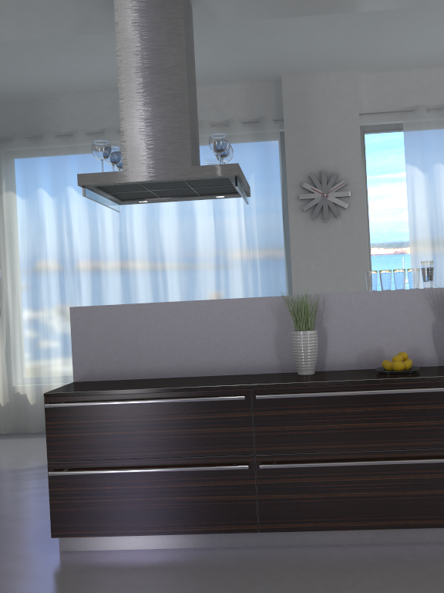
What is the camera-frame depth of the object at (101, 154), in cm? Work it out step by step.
Opposite edges: (101, 140), (101, 164)
Actual span across the view ≈ 15.5 cm
Apparent span = 164 − 140 = 24 px
Focal length ≈ 680 px
Distance from the camera = focal length × actual span / apparent span = 680 × 15.5 / 24 = 439.2 cm
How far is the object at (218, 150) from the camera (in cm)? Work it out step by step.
Opposite edges: (210, 135), (224, 163)
Actual span across the view ≈ 19.3 cm
Apparent span = √((224 − 210)² + (163 − 135)²) = 31 px
Distance from the camera = focal length × actual span / apparent span = 680 × 19.3 / 31 = 423.4 cm
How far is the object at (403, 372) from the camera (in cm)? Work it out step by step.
Opposite edges: (376, 371), (419, 369)
Actual span across the view ≈ 23.2 cm
Apparent span = √((419 − 376)² + (371 − 369)²) = 43 px
Distance from the camera = focal length × actual span / apparent span = 680 × 23.2 / 43 = 366.9 cm
